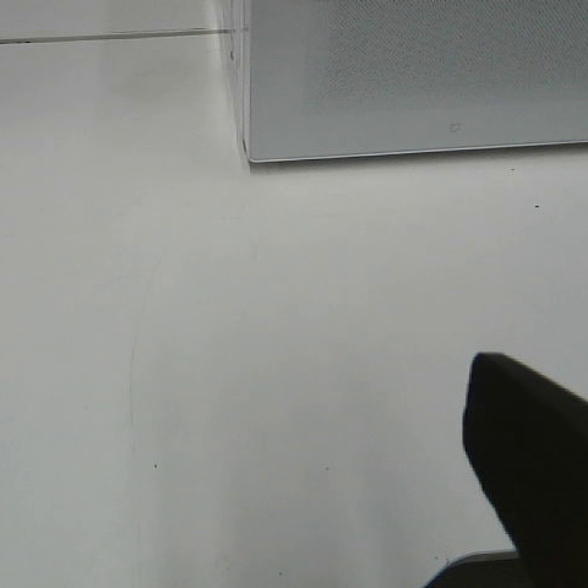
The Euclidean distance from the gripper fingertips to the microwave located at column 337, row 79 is 40 centimeters.
